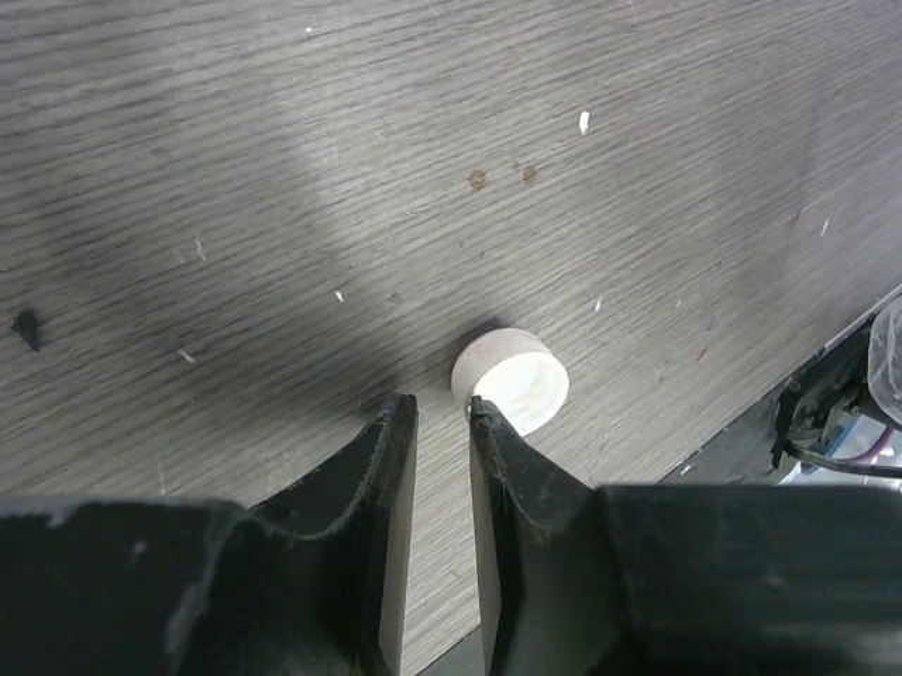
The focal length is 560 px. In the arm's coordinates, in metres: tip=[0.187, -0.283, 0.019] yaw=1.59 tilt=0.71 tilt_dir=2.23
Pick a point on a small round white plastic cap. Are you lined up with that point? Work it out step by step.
Small round white plastic cap: at (505, 366)
Where the gripper would land if lowered vertically: (422, 393)
Gap right in the picture ≈ 0.017 m
Gap up in the picture ≈ 0.010 m
Picture right, in the arm's axes = (cos(yaw), sin(yaw)) = (cos(1.59), sin(1.59)) = (-0.019, 1.000)
Picture up, in the arm's axes = (-sin(yaw), cos(yaw)) = (-1.000, -0.019)
Move = gap right × picture right + gap up × picture up = 0.017 × (-0.019, 1.000) + 0.010 × (-1.000, -0.019) = (-0.010, 0.017) m
Goal = tip + move = (0.187, -0.283) + (-0.010, 0.017) = (0.177, -0.266) m
Distance to move = √((-0.010)² + 0.017²) = 0.01972 m
Lined up (within 0.02 m)? 0.01972 < 0.02, so yes
